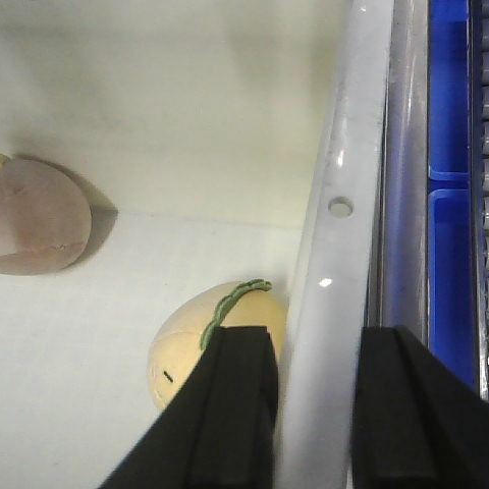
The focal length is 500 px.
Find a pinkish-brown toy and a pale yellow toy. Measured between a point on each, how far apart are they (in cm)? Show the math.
Pinkish-brown toy: at (29, 218), depth ≈ 32.6 cm
Pale yellow toy: at (198, 337), depth ≈ 26.2 cm
Offset in the image plane ≈ 13.7 cm
Depth offset = 32.6 - 26.2 = 6.4 cm
Total distance = √(offset in the image plane² + depth offset²) = √(13.7² + 6.4²) = 15.1 cm
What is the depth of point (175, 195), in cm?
36.4
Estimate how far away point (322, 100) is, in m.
0.26
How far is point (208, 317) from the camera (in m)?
0.27
